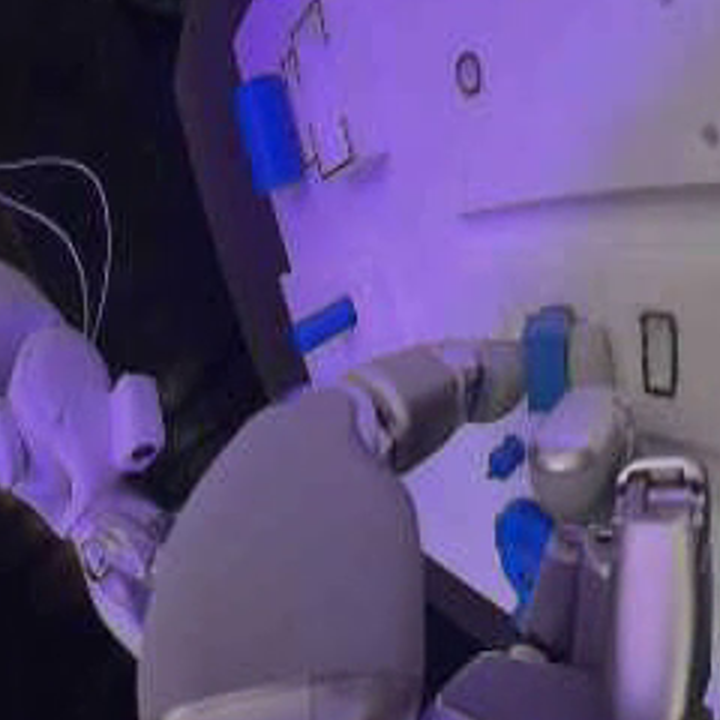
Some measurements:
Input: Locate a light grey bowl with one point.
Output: I can't see the light grey bowl here.
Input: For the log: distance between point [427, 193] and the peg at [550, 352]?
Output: approx 83 millimetres
